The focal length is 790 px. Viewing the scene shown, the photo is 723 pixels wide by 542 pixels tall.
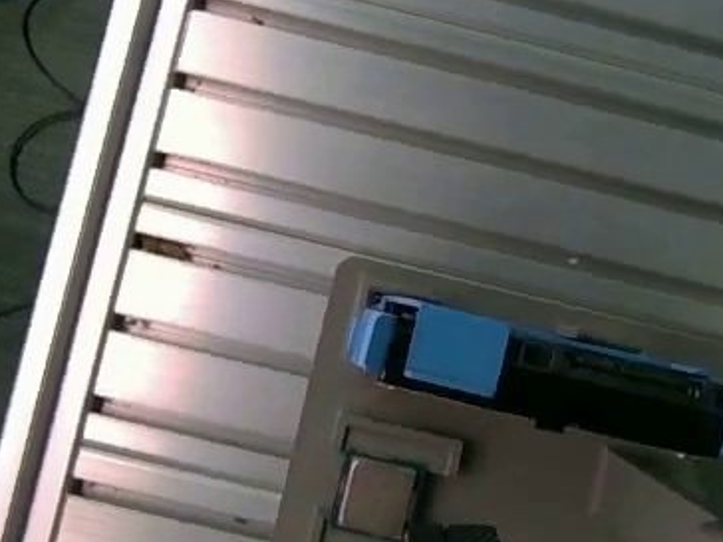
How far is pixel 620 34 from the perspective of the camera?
0.38 metres

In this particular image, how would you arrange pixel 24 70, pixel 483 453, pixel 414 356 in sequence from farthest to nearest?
1. pixel 24 70
2. pixel 483 453
3. pixel 414 356

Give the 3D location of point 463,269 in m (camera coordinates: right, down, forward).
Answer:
(0.050, -0.001, 0.379)

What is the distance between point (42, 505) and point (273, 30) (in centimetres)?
25.2

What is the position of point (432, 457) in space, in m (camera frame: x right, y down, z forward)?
(0.032, 0.085, 0.360)

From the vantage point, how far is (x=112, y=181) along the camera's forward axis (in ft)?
1.28

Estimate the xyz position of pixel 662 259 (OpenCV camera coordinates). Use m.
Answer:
(0.147, -0.006, 0.377)

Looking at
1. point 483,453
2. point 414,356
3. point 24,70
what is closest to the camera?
point 414,356

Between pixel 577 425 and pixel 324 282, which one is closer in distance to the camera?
pixel 577 425

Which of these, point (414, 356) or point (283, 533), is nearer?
point (414, 356)

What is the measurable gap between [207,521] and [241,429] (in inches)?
1.84

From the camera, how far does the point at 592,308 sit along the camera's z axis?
37.7 centimetres

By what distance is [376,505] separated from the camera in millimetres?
356

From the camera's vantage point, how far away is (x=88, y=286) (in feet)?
1.25

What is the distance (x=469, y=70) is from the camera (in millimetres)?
385

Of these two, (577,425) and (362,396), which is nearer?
(577,425)

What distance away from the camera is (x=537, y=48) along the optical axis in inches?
15.05

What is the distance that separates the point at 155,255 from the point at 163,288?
0.054 ft

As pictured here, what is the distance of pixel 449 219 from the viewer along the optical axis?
1.248 ft

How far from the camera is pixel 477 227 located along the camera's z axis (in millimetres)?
380

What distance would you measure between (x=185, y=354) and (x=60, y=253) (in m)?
0.08

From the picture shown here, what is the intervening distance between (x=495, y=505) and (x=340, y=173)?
0.17m

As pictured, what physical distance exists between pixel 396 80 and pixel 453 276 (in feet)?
0.33
